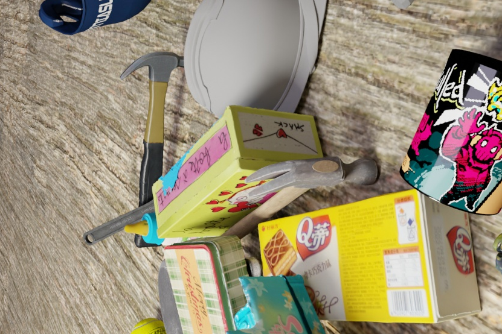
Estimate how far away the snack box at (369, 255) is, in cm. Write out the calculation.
Edge pixels: (263, 274), (472, 243)
Real size across the view ≈ 20.5 cm
Apparent size = √((472 − 263)² + (274 − 243)²) = 211 px
Focal length ≈ 550 px
Depth = focal length × real size / apparent size = 550 × 20.5 / 211 = 53.4 cm
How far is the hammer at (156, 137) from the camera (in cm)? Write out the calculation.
Edge pixels: (171, 52), (140, 205)
Real size across the view ≈ 25.1 cm
Apparent size = √((171 − 140)² + (205 − 52)²) = 156 px
Depth = focal length × real size / apparent size = 550 × 25.1 / 156 = 88.5 cm
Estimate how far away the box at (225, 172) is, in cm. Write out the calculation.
Edge pixels: (157, 236), (313, 117)
Real size across the view ≈ 23.5 cm
Apparent size = √((313 − 157)² + (236 − 117)²) = 196 px
Depth = focal length × real size / apparent size = 550 × 23.5 / 196 = 65.9 cm
